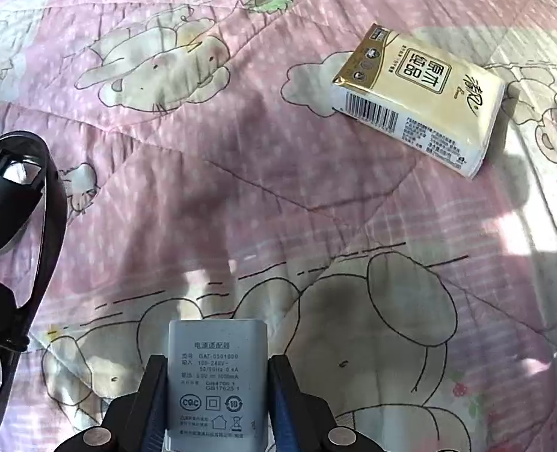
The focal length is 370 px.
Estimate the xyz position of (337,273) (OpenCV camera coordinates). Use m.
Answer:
(0.024, 0.019, 0.149)

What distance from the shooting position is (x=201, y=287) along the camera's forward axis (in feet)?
0.501

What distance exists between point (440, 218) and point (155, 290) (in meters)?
0.129

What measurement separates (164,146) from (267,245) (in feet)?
0.255

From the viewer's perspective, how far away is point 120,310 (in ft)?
0.500

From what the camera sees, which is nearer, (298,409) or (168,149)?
(298,409)

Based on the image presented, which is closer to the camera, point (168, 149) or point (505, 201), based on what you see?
point (505, 201)

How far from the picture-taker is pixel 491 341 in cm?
13.1

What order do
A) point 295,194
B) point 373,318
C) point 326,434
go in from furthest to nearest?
point 295,194 → point 373,318 → point 326,434

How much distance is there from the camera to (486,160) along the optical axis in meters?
0.161

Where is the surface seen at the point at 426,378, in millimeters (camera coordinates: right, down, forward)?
(60, 57, 129)

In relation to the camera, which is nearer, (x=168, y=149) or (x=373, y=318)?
(x=373, y=318)

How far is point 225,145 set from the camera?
178mm

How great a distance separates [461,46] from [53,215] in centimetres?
23.7

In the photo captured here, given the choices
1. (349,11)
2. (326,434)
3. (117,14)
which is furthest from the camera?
(117,14)

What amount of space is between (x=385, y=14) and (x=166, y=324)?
0.224m

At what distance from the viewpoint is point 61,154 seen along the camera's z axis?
19.4 centimetres

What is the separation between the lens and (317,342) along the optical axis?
13.9 centimetres

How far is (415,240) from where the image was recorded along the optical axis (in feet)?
0.495

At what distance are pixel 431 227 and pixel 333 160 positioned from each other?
0.053 metres

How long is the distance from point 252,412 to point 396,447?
0.067m

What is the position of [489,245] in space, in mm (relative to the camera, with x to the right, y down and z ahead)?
(95, 6, 146)

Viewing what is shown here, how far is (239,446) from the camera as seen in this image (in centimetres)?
9.3
